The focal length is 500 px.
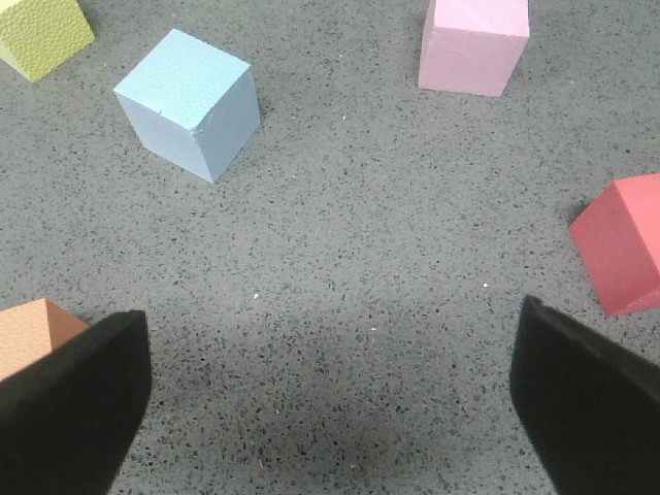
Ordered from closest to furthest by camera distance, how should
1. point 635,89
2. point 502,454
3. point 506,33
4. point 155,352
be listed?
point 502,454 < point 155,352 < point 506,33 < point 635,89

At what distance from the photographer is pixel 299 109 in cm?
37.6

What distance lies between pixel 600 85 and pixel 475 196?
5.70 inches

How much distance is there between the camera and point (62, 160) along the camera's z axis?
13.90 inches

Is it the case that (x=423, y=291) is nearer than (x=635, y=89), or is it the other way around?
(x=423, y=291)

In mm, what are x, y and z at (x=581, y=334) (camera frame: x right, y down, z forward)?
(40, 17, 81)

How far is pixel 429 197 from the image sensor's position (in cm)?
34.3

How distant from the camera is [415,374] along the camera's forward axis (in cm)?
29.0

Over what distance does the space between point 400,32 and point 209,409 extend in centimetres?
31.4

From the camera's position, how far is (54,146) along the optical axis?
14.08 inches

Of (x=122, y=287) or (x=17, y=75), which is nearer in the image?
(x=122, y=287)

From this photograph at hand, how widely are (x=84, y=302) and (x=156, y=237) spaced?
0.057 meters

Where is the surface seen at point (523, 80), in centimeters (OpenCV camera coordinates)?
(14.7, -11.0, 38.9)

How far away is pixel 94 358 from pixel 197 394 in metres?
0.222

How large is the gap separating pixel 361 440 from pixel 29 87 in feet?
1.128

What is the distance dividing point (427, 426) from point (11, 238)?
0.919 feet

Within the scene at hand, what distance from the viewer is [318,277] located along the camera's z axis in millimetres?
316

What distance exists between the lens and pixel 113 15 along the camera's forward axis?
0.415 meters

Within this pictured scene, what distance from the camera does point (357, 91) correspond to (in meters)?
0.383

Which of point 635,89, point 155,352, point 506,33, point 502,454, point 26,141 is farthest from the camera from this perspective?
point 635,89

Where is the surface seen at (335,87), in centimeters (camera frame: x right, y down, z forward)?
(0.4, -10.5, 38.5)

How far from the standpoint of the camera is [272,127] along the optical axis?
36.8cm

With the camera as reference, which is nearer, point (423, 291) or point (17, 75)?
point (423, 291)
